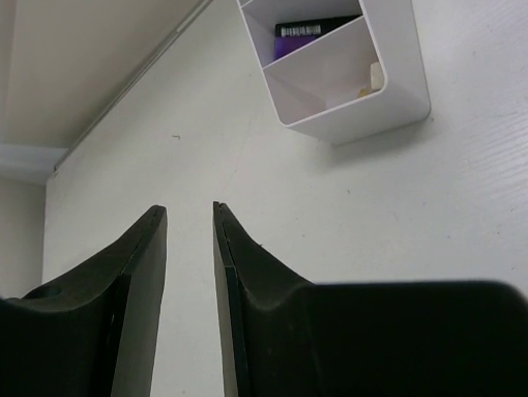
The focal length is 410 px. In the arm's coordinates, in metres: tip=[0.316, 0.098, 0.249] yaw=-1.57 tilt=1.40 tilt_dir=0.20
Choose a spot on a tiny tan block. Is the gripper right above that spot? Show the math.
Tiny tan block: at (375, 79)
Where the gripper would land: (453, 272)
Gap right in the picture ≈ 0.010 m (measured parallel to the ground, though from here the point appears left of the landing spot)
Gap up in the picture ≈ 0.121 m
Picture right, in the arm's axes = (cos(yaw), sin(yaw)) = (cos(-1.57), sin(-1.57)) = (0.001, -1.000)
Picture up, in the arm's axes = (-sin(yaw), cos(yaw)) = (1.000, 0.001)
Move = gap right × picture right + gap up × picture up = 0.010 × (0.001, -1.000) + 0.121 × (1.000, 0.001) = (0.121, -0.010) m
Goal = tip + move = (0.316, 0.098) + (0.121, -0.010) = (0.437, 0.088) m
Distance to move = √(0.121² + (-0.010)²) = 0.121 m
Lined up (within 0.02 m)? 0.121 ≥ 0.02, so no
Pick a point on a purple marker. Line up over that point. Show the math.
Purple marker: at (300, 41)
Where the gripper would land: (453, 272)
Gap right in the picture ≈ -0.036 m
Gap up in the picture ≈ 0.178 m
Picture right, in the arm's axes = (cos(yaw), sin(yaw)) = (cos(-1.57), sin(-1.57)) = (0.001, -1.000)
Picture up, in the arm's axes = (-sin(yaw), cos(yaw)) = (1.000, 0.001)
Move = gap right × picture right + gap up × picture up = -0.036 × (0.001, -1.000) + 0.178 × (1.000, 0.001) = (0.178, 0.036) m
Goal = tip + move = (0.316, 0.098) + (0.178, 0.036) = (0.494, 0.134) m
Distance to move = √(0.178² + 0.036²) = 0.182 m
Lined up already (within 0.02 m)? 0.182 ≥ 0.02, so no
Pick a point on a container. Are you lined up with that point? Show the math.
Container: at (388, 63)
Where the gripper would land: (453, 272)
Gap right in the picture ≈ 0.022 m (measured parallel to the ground, though from here the point appears left of the landing spot)
Gap up in the picture ≈ 0.126 m
Picture right, in the arm's axes = (cos(yaw), sin(yaw)) = (cos(-1.57), sin(-1.57)) = (0.001, -1.000)
Picture up, in the arm's axes = (-sin(yaw), cos(yaw)) = (1.000, 0.001)
Move = gap right × picture right + gap up × picture up = 0.022 × (0.001, -1.000) + 0.126 × (1.000, 0.001) = (0.126, -0.022) m
Goal = tip + move = (0.316, 0.098) + (0.126, -0.022) = (0.442, 0.076) m
Distance to move = √(0.126² + (-0.022)²) = 0.128 m
Lined up (within 0.02 m)? 0.128 ≥ 0.02, so no
